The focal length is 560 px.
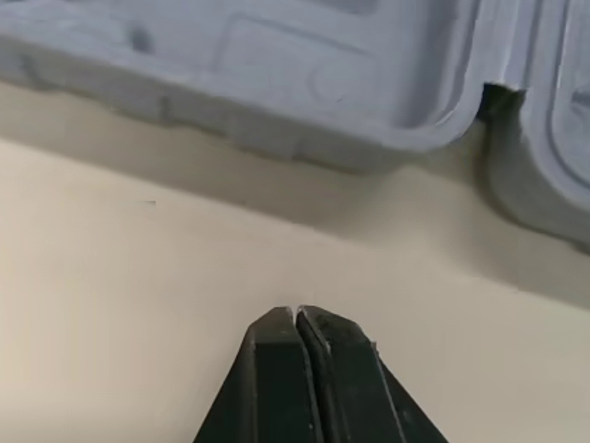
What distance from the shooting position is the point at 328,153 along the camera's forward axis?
10.4 centimetres

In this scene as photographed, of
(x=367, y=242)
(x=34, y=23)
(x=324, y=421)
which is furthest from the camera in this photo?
(x=367, y=242)

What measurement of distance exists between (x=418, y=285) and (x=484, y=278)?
0.047 feet

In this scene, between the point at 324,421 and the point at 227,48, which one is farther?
the point at 227,48

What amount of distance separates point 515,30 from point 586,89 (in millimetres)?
23

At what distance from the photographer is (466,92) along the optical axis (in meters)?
0.103

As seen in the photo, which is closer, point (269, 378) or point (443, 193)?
point (269, 378)

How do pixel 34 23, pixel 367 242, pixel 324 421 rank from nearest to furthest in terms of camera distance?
pixel 324 421, pixel 34 23, pixel 367 242

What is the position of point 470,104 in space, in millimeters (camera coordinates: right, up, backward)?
(31, 20, -102)

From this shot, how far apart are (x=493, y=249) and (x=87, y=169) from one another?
3.26 inches

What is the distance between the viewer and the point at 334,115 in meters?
0.094

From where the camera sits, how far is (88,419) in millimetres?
93

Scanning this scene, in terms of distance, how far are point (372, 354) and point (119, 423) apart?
0.156 feet

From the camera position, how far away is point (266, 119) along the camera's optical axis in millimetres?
96

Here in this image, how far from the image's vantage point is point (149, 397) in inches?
3.76

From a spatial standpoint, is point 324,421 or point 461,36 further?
point 461,36

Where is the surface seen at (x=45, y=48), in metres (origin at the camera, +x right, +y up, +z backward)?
(-0.041, 0.028, -0.091)

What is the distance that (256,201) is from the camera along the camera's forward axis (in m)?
0.110

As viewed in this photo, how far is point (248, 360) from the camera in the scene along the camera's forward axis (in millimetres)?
77

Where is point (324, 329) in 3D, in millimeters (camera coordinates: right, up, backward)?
(5, -17, -86)

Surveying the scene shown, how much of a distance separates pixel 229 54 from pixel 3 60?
4.1cm

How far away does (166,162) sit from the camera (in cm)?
10.8

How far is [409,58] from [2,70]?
78 mm
